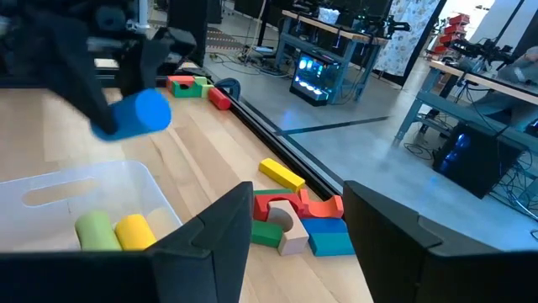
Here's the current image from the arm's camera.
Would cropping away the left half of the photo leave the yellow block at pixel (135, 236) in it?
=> No.
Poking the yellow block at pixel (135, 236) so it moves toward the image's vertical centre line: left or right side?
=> Left.
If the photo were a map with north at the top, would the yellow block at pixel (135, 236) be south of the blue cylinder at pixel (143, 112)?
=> Yes.
